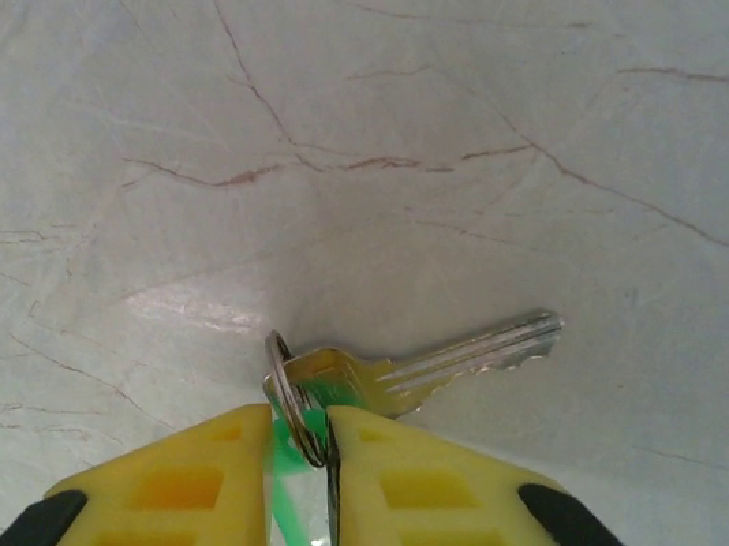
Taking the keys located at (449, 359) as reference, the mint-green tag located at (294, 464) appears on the left side in the photo.
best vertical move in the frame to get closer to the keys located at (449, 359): up
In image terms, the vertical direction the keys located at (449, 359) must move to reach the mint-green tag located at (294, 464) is down.
